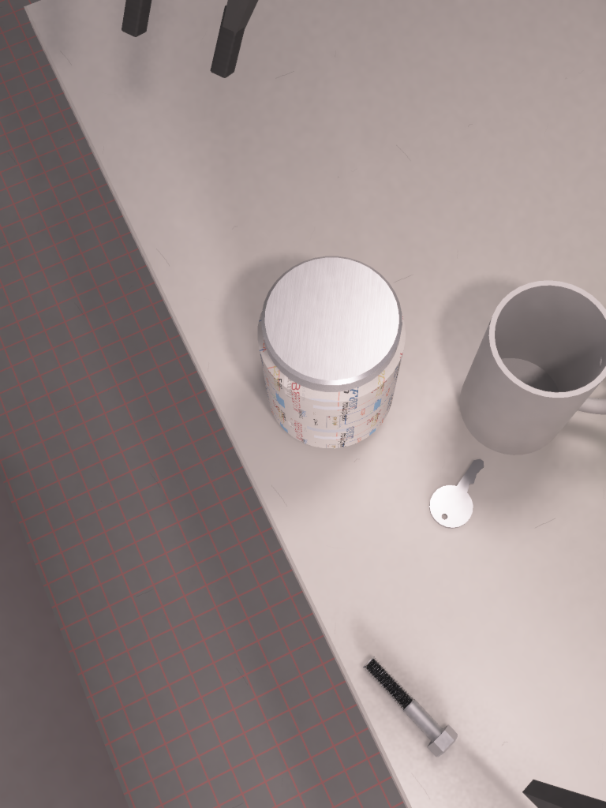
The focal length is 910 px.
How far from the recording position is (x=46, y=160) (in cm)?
162.4

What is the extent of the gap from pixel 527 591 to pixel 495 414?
0.372ft

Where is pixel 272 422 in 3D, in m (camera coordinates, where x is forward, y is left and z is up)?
(0.593, 0.020, -0.012)

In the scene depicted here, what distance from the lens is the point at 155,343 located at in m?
1.505

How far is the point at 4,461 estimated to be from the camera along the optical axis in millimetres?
1445

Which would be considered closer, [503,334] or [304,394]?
[304,394]

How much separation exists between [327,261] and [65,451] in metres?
1.038

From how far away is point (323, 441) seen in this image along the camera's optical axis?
1.858ft

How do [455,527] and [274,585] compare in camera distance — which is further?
[274,585]

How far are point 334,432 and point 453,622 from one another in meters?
0.136

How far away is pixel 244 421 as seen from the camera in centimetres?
59.4

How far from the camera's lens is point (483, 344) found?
0.509 meters

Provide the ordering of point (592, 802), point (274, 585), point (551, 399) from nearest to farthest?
point (592, 802), point (551, 399), point (274, 585)

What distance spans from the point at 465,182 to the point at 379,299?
0.201 m

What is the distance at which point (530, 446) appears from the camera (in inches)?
22.24

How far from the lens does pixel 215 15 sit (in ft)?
2.300

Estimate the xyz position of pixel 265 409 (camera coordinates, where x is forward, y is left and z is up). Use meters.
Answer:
(0.596, 0.025, -0.003)
